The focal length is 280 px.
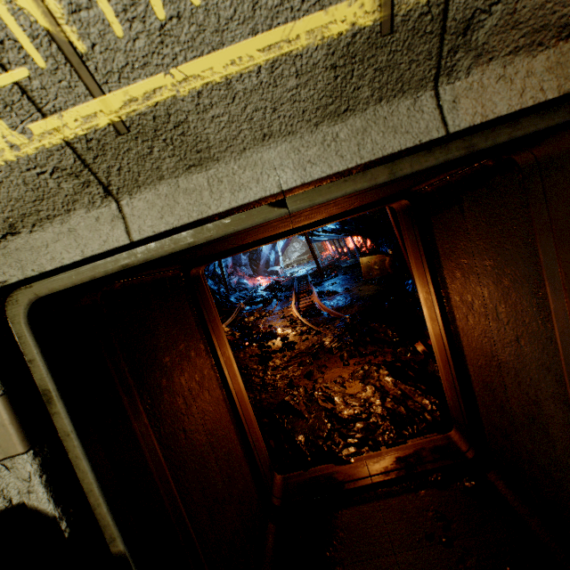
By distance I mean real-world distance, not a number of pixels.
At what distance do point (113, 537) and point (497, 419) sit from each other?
236cm

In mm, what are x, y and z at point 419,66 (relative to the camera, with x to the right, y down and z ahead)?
(307, -497, 647)

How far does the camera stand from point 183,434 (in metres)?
1.69

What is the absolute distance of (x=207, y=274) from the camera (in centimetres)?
1608

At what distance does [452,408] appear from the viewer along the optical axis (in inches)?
106

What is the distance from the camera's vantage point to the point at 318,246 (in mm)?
44000

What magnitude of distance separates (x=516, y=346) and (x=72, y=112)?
6.92 ft

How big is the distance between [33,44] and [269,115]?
45 cm

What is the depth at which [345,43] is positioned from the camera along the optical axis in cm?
59

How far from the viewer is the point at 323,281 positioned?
575 inches

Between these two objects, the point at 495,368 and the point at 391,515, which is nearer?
the point at 495,368

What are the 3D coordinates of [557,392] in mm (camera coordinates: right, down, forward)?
(1323, 520, 1381)

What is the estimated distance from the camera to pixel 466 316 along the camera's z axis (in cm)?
202

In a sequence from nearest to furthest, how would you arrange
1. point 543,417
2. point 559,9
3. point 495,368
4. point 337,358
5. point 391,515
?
point 559,9 < point 543,417 < point 495,368 < point 391,515 < point 337,358

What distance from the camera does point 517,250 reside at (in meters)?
1.36

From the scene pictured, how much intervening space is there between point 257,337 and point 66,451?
744 centimetres

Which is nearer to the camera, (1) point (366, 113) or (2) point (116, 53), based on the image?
(2) point (116, 53)

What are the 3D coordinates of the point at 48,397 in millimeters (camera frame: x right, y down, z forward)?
(-803, 383, 968)

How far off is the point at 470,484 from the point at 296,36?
3.07 m

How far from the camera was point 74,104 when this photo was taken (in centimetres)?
59

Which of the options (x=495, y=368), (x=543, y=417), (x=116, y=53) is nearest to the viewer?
(x=116, y=53)

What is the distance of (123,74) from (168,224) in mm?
324

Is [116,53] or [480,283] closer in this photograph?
[116,53]
